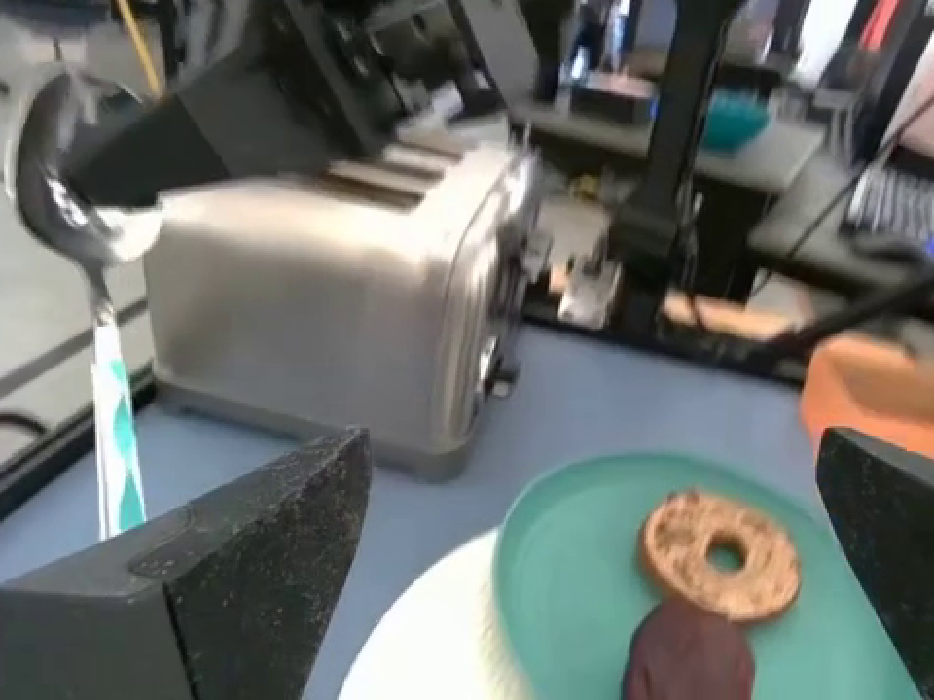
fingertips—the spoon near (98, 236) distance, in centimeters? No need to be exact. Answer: The gap is 17cm.
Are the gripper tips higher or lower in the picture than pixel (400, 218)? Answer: In the picture, the gripper tips appear lower than pixel (400, 218).
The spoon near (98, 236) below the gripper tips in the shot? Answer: No.
